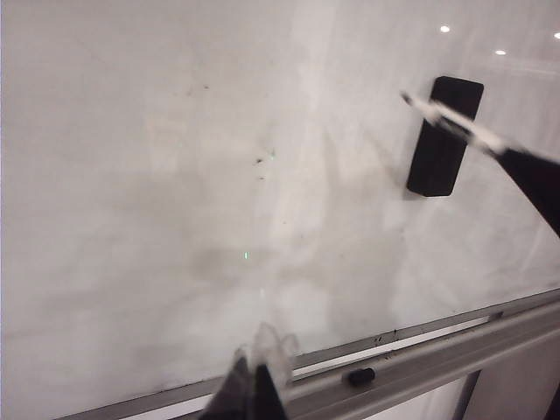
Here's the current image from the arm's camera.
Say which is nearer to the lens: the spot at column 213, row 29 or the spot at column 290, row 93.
The spot at column 213, row 29 is closer to the camera.
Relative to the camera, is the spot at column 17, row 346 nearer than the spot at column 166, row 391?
Yes.
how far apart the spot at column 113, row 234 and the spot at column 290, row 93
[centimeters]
Somewhere around 17.5 cm.
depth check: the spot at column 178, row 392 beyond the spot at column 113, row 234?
Yes.
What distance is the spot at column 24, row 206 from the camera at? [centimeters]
It's roughly 25.1 cm from the lens.
